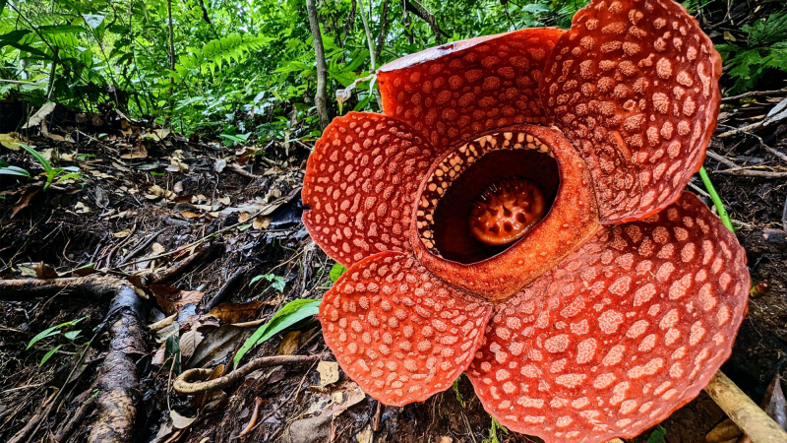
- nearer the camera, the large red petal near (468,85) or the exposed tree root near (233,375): The large red petal.
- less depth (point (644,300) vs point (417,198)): Point (644,300).
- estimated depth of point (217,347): 80 cm.
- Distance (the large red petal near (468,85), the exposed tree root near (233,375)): 56 cm.
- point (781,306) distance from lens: 54 cm.
